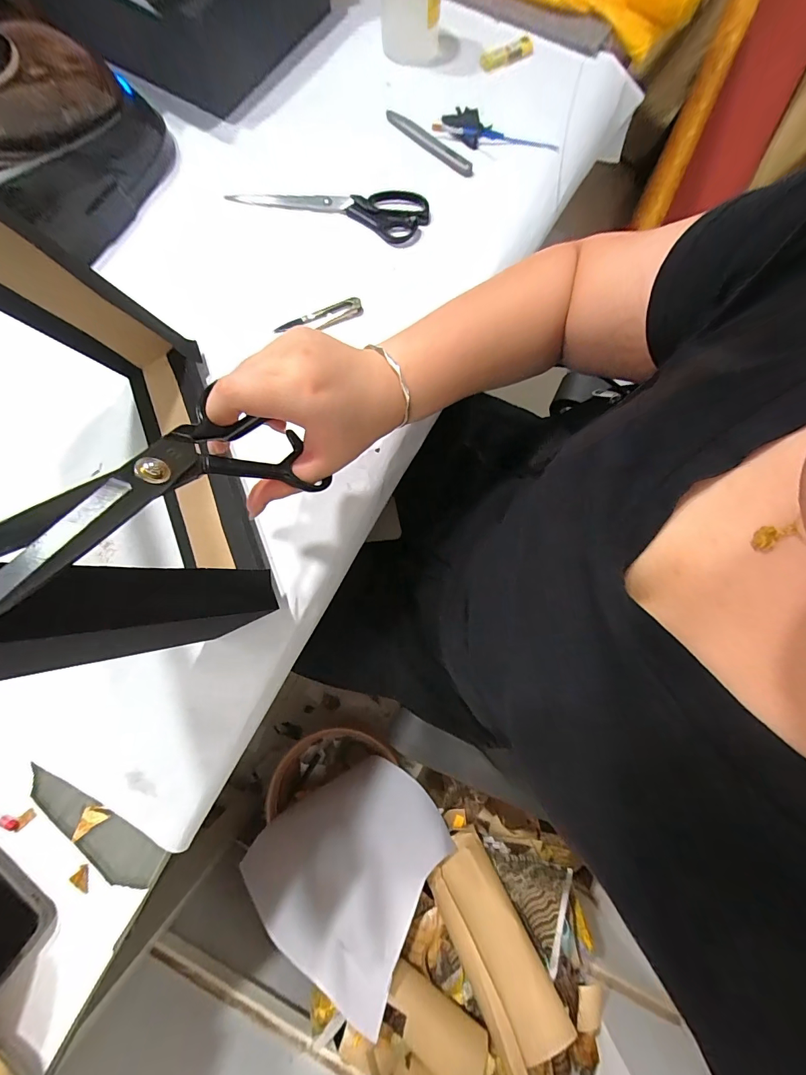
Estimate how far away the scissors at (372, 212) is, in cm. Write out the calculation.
Edges: (226, 199), (427, 201)
Actual span parallel to the image plane: about 24.2 cm
Span in pixels = sqrt((427 - 226)^2 + (201 - 199)^2) = 201 px
Focal length: about 400 px
Distance = focal length * actual span / span in pixels = 400 * 24.2 / 201 = 48.2 cm
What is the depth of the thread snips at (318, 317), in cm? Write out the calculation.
Edges: (275, 333), (361, 300)
Actual span parallel to the image plane: about 10.4 cm
Span in pixels = sqrt((361 - 275)^2 + (333 - 300)^2) = 92 px
Distance = focal length * actual span / span in pixels = 400 * 10.4 / 92 = 45.2 cm
